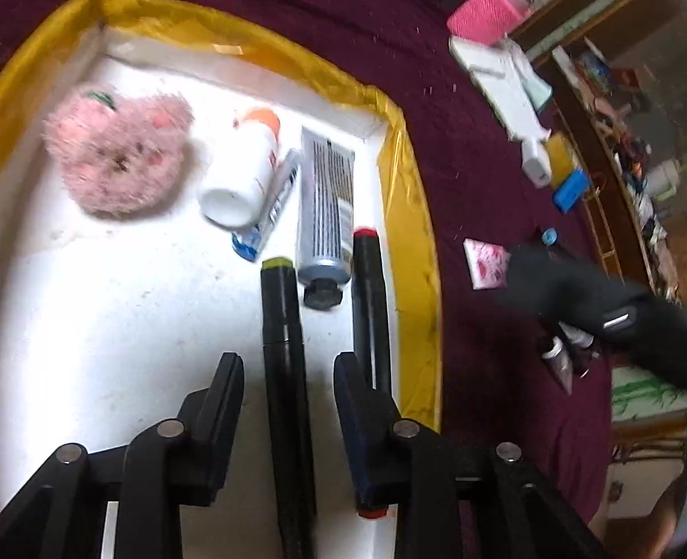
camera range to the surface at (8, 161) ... 2.8 in
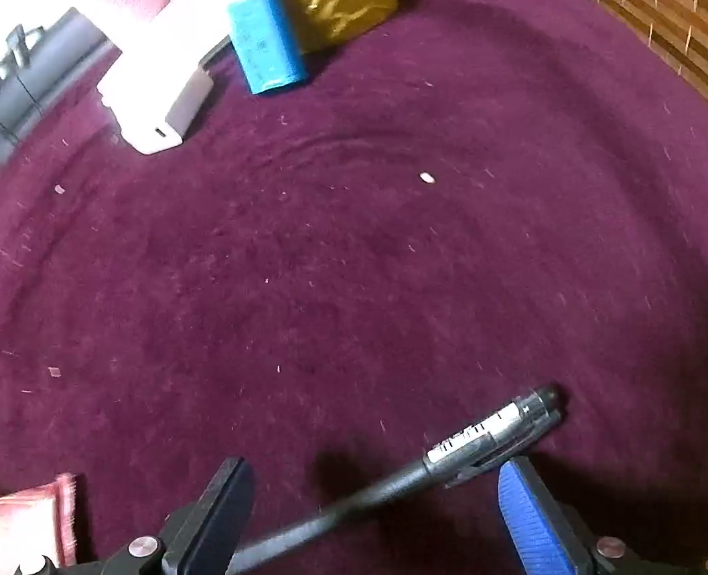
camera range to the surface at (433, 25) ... 8.1 in
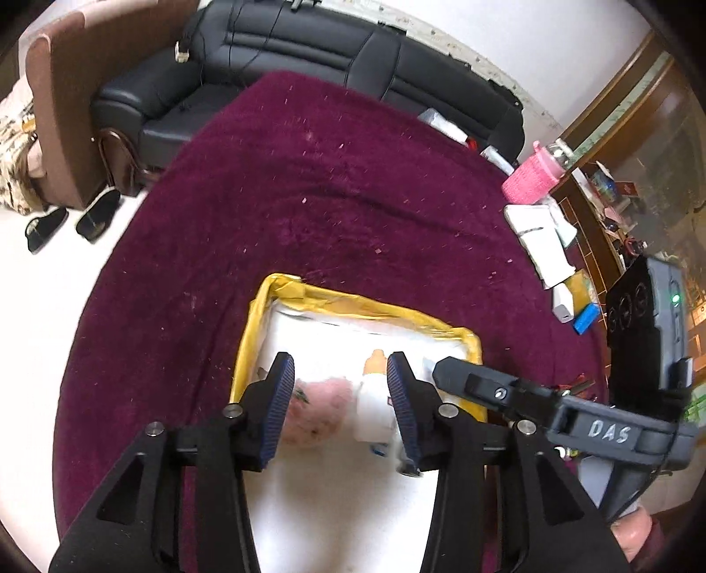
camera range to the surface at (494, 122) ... 42.1 in
